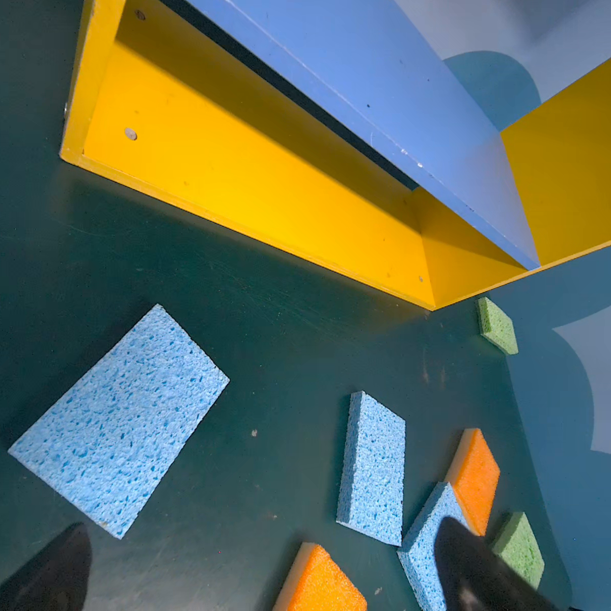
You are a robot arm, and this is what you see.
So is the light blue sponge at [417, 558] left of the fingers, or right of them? right
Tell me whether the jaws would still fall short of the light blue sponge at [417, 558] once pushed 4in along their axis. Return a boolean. True
